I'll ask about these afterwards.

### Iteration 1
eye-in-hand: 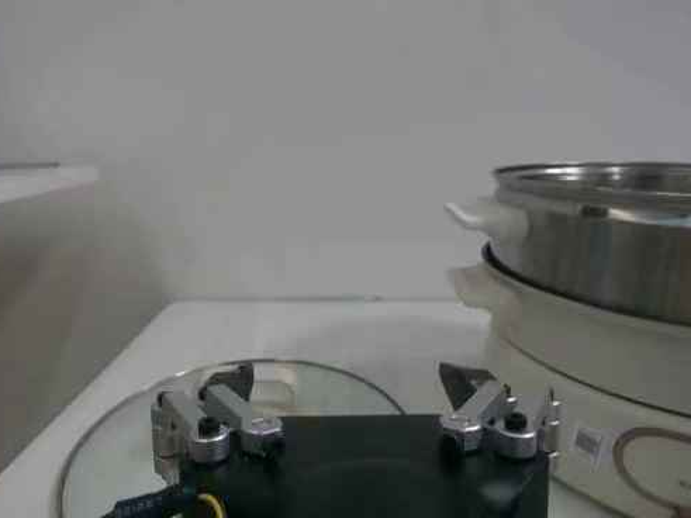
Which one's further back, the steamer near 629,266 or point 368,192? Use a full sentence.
In terms of distance to the camera, between the steamer near 629,266 and point 368,192 the larger belongs to point 368,192.

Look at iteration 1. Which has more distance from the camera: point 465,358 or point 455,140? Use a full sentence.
As for point 455,140 and point 465,358, the farther away is point 455,140.


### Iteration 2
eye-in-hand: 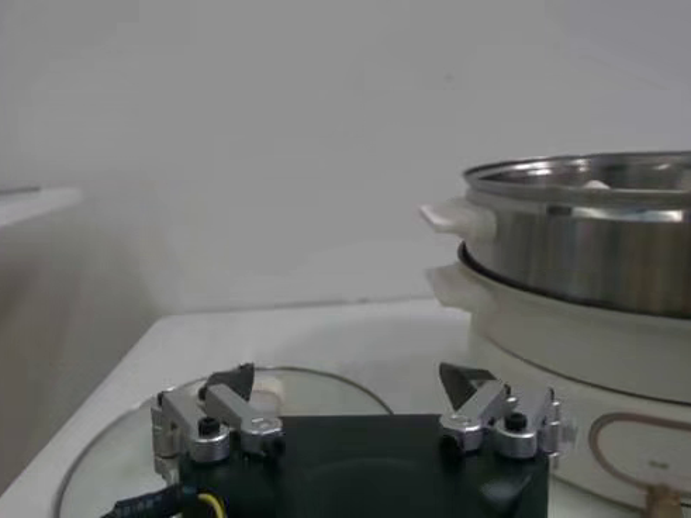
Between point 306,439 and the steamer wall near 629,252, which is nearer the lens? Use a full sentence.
Looking at the steamer wall near 629,252 and point 306,439, the camera sits closer to point 306,439.

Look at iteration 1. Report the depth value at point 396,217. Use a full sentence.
The estimated depth of point 396,217 from the camera is 686 mm.

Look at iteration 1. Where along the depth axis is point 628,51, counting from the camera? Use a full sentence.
The range from the camera to point 628,51 is 630 mm.

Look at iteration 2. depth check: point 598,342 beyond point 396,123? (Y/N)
N.

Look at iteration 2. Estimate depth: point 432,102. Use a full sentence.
Relative to the camera, point 432,102 sits at a depth of 654 mm.

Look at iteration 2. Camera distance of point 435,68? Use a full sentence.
Point 435,68 appears at a camera distance of 642 mm.

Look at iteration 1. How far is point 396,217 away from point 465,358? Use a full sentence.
The straight-line distance between point 396,217 and point 465,358 is 238 mm.

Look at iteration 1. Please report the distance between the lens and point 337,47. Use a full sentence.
Relative to the camera, point 337,47 sits at a depth of 620 mm.

